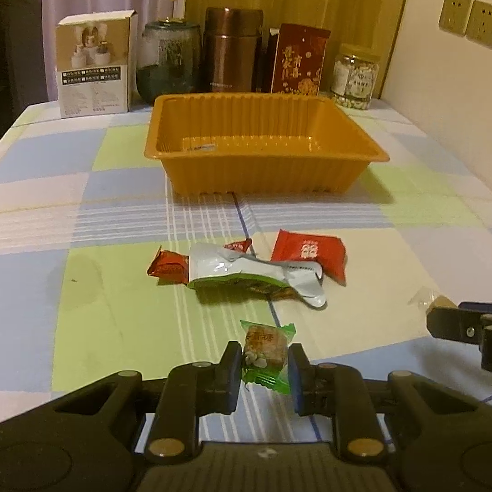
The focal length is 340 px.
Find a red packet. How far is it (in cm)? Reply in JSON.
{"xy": [308, 253], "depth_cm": 29.7}
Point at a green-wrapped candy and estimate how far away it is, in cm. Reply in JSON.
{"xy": [266, 349], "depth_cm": 15.5}
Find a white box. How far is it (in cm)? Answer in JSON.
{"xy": [96, 71], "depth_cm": 45.7}
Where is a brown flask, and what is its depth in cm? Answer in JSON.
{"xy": [232, 50], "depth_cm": 53.2}
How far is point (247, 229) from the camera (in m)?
0.34
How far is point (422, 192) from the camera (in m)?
0.45
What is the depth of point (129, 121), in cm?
50.4
